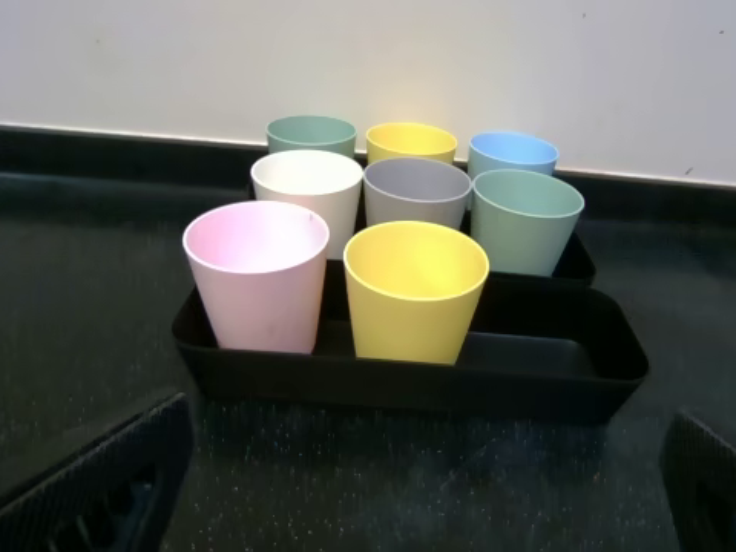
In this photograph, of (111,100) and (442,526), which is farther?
(111,100)

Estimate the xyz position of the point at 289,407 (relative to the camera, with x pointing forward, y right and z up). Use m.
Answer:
(0.287, -0.044, -0.075)

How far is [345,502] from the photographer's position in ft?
0.784

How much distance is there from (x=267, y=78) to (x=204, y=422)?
12.04 inches

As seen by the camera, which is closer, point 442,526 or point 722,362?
point 442,526

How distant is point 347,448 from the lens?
26.5cm

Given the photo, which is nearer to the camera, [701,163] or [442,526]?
[442,526]

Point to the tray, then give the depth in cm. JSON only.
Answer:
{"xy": [537, 376], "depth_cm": 25.5}

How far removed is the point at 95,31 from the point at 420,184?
31.4 cm

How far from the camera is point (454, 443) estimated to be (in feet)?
0.882

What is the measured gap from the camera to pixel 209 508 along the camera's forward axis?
0.236 m

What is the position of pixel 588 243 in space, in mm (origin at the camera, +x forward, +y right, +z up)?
(450, 206, 31)

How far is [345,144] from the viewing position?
15.38 inches

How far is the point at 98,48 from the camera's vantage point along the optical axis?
445 millimetres

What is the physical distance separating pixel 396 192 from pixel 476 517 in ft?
0.741

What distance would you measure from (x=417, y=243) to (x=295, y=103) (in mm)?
235

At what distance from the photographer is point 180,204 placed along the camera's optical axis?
475mm

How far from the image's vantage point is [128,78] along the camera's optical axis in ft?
1.497
